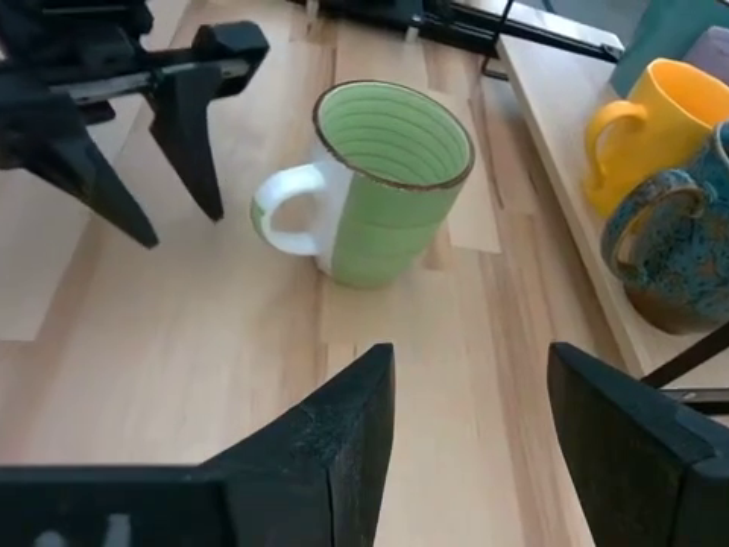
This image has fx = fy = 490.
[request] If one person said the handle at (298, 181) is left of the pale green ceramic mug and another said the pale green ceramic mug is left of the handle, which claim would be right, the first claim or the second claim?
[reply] the first claim
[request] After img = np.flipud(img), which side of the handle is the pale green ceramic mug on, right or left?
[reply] right
